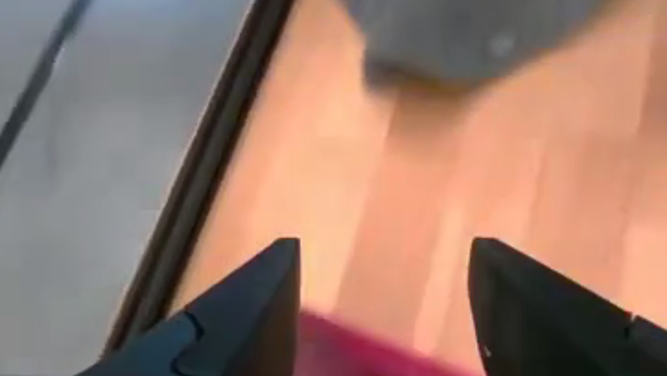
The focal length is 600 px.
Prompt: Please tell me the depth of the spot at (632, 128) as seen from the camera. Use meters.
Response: 0.331 m

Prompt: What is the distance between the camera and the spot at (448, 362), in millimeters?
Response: 304 mm

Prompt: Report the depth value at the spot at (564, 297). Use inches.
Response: 3.2 in

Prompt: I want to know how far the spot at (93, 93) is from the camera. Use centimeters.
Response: 165.7 cm

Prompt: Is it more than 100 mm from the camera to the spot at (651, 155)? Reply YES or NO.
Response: YES

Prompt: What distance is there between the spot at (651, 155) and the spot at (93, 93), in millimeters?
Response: 1602 mm

